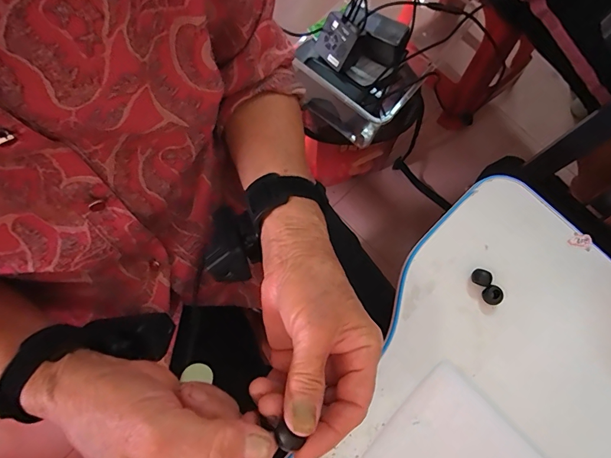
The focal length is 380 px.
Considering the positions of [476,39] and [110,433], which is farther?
[476,39]

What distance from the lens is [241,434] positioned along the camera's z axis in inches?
8.26

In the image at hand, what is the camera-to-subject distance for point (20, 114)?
0.695 ft

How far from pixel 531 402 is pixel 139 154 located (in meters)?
0.382

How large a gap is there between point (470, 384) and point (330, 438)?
162mm

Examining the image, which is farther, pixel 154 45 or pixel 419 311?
pixel 419 311

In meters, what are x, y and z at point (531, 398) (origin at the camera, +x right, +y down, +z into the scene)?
(0.196, 0.147, 0.314)

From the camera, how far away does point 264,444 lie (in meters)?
0.212

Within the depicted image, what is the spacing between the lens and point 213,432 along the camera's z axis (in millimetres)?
205

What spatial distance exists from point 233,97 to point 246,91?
0.49 inches

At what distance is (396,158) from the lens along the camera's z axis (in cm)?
104.3

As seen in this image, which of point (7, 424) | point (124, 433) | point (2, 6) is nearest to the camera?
point (2, 6)

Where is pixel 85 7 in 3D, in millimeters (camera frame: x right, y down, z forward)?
(-103, -104, 189)

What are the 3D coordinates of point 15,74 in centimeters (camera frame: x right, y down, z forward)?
(-14.0, -7.6, 19.9)

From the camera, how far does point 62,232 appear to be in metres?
0.292

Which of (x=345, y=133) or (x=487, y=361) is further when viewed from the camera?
(x=345, y=133)

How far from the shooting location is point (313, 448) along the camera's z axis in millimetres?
213

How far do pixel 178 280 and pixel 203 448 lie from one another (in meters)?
0.184

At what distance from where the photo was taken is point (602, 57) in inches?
24.77

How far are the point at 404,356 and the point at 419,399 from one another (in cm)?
3.6

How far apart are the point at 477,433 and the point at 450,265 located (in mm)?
141

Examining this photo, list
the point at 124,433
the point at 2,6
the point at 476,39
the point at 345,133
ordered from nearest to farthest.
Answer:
the point at 2,6 → the point at 124,433 → the point at 345,133 → the point at 476,39

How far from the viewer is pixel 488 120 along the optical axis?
1131mm
